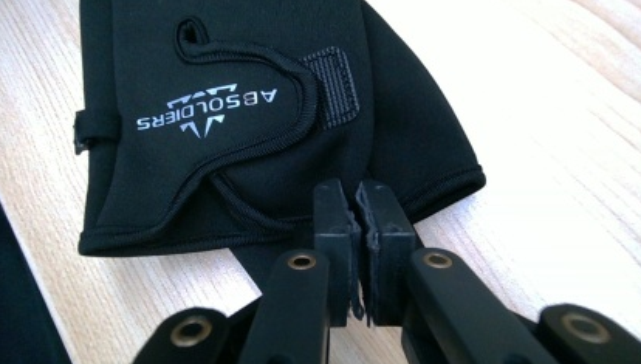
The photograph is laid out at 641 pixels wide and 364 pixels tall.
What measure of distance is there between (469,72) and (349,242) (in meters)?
0.095

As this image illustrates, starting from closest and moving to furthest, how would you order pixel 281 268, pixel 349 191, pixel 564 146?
pixel 281 268, pixel 349 191, pixel 564 146

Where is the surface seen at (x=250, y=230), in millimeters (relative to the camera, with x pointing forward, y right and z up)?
(97, -20, -14)

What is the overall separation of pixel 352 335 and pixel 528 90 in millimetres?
111

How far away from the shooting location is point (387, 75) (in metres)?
0.105

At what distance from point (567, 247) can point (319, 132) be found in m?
0.093

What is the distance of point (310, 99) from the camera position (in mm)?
96

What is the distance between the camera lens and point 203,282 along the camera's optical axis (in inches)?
4.61

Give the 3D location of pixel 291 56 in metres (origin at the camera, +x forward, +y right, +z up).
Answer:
(0.102, -0.009, 0.038)

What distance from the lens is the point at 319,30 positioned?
0.346 ft

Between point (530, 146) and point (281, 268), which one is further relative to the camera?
point (530, 146)

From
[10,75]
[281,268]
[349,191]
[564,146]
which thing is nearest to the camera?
[281,268]

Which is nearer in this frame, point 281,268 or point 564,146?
point 281,268

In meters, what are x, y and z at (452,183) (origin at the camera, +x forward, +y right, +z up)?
(0.092, 0.036, 0.000)

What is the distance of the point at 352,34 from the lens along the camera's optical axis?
0.105 meters

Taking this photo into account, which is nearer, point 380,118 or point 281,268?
point 281,268

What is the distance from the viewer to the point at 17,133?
0.136 meters

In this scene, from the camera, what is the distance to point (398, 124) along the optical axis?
10.1 centimetres

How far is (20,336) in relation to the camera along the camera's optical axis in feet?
0.386

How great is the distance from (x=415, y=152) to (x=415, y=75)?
0.081ft

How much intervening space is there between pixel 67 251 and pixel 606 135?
20.2 centimetres

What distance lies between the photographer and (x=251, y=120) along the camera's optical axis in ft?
0.317

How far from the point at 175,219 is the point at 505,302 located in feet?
0.351
